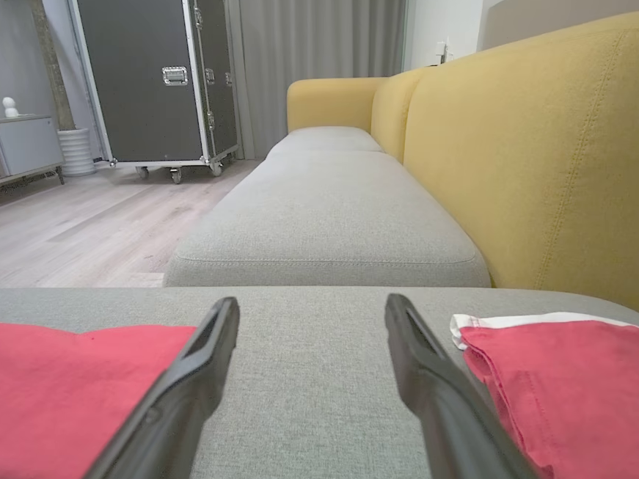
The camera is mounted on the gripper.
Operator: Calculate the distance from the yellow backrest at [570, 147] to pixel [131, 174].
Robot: 3.15 meters
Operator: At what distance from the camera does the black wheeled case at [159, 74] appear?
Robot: 2.38 meters
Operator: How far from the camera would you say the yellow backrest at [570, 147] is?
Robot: 0.49 meters
